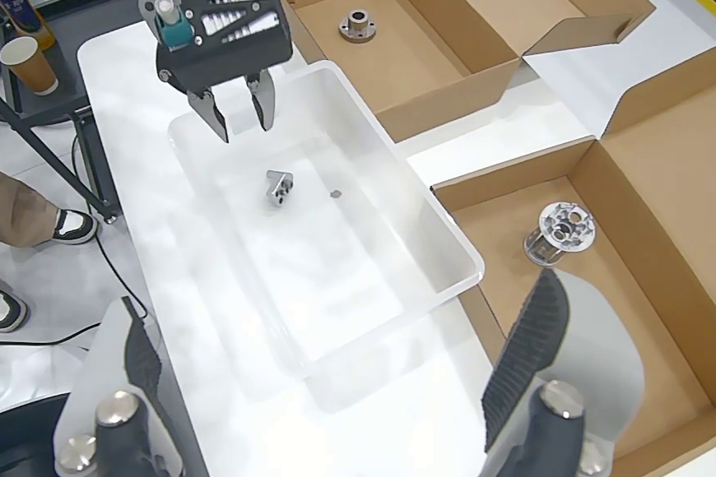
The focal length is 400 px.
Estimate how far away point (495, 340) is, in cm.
38.4
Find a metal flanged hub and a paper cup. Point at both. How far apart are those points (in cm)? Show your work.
Metal flanged hub: at (358, 26), depth ≈ 56.9 cm
Paper cup: at (21, 57), depth ≈ 73.6 cm
Offset in the image plane ≈ 65.8 cm
Depth offset = 73.6 - 56.9 = 16.7 cm
Total distance = √(offset in the image plane² + depth offset²) = √(65.8² + 16.7²) = 67.9 cm
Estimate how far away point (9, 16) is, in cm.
77.7
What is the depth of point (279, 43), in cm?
21.3
